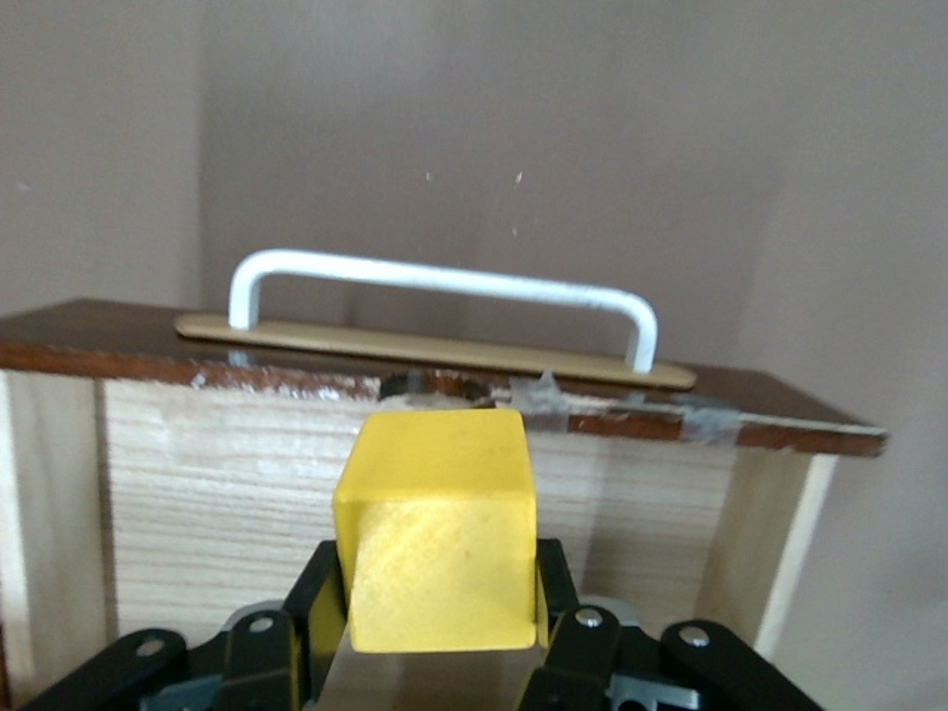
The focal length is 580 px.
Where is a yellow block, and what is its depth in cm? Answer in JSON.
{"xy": [436, 496], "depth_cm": 13.8}
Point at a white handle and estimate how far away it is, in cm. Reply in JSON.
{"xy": [264, 262], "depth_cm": 20.9}
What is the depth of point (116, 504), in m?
0.260
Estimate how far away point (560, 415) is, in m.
0.191
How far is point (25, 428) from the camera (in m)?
0.209
